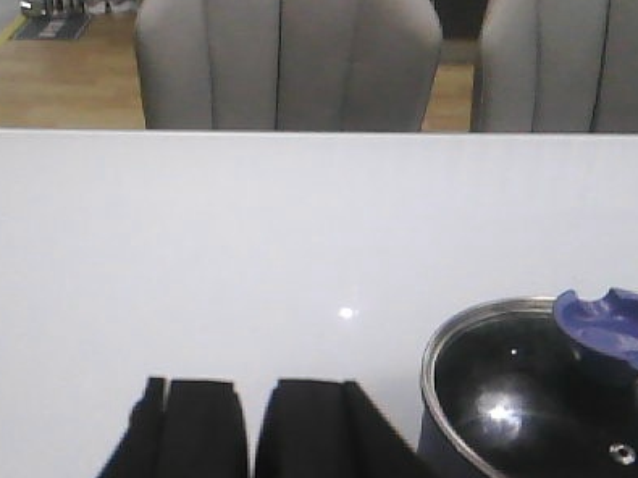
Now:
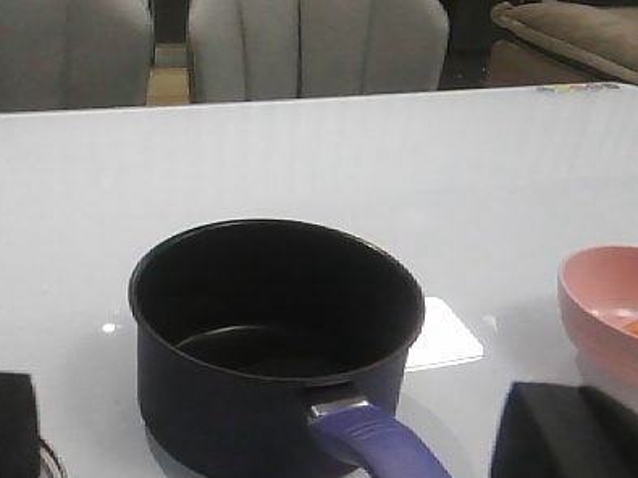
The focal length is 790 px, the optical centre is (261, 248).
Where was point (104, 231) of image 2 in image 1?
[383, 276]
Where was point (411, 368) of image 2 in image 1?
out of view
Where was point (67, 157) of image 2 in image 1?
[349, 187]
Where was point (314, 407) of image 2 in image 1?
out of view
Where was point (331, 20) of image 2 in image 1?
out of view
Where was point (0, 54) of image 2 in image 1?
[287, 61]
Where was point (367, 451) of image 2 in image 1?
out of view
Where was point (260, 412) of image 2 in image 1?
out of view
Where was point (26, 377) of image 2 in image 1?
on the gripper
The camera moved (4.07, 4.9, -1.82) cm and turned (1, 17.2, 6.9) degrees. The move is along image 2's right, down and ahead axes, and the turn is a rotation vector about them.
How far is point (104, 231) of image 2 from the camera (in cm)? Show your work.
Same point in image 1: (383, 276)
Lens distortion: small
With the camera's turn undone = (383, 276) rotated by (-1, -17.2, -6.9) degrees = (148, 289)
Shift in y = 289 - 231 = 58 px
Pixels from centre = 289 - 248 = 41 px
Depth = (focal length × move down - pixels from centre × move ahead) / shift = (790 × 4.9 - 41 × (-1.82)) / 58 = (3871 - (-74.62)) / 58 = 3945.62 / 58 = 68.0 cm
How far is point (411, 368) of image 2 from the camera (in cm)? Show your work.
Same point in image 1: out of view, so can't triangulate
Depth ≈ 53.6 cm
